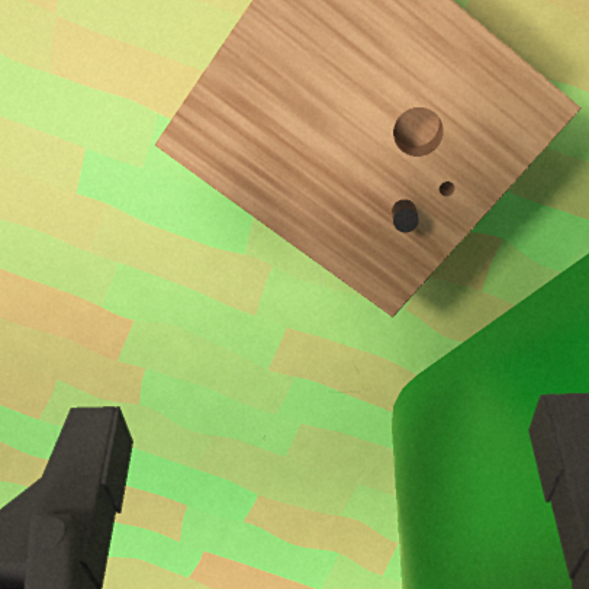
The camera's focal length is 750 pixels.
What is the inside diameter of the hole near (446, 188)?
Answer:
5 mm.
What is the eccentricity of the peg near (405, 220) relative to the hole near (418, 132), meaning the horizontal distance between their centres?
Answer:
24 mm.
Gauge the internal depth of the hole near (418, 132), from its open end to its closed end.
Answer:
12 mm.
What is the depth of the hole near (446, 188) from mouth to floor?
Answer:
8 mm.
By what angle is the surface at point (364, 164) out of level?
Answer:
0 deg.
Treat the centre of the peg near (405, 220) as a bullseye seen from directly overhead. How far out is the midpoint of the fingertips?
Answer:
19 mm.
